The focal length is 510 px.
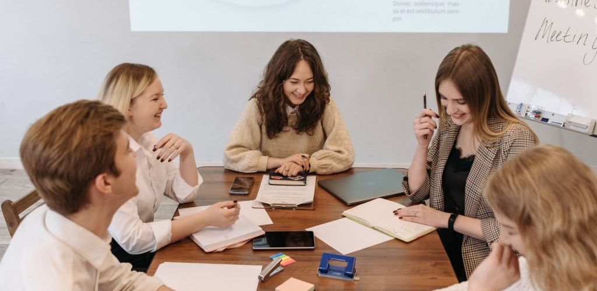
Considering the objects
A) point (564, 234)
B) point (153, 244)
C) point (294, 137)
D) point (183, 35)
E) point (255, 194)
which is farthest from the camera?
point (183, 35)

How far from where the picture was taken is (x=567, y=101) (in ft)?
7.91

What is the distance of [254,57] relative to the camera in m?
3.61

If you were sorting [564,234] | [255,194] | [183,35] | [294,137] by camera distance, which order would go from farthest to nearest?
[183,35] > [294,137] > [255,194] > [564,234]

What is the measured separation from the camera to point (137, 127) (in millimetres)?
1715

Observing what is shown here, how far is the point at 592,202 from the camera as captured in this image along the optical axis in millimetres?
940

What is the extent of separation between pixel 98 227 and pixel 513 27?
10.4ft

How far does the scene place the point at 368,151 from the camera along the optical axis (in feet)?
12.5

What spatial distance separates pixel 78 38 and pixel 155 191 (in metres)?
2.35

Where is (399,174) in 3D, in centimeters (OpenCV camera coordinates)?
(40, 12, 203)

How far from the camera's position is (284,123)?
88.7 inches

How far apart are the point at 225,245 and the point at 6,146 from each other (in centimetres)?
327

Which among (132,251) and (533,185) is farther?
(132,251)

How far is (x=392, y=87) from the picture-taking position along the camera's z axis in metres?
3.64

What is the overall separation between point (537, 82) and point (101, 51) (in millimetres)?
2859

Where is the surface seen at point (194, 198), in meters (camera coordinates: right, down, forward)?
(-0.37, 0.19, 1.82)

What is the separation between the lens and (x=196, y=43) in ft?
11.8

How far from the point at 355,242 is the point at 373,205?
267 mm

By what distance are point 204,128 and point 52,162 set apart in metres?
2.85

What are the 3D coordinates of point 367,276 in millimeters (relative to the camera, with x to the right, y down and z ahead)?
(176, 334, 1299)

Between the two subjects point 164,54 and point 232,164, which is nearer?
point 232,164

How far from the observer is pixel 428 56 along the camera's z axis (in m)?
3.55

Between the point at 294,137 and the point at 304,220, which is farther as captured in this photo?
the point at 294,137
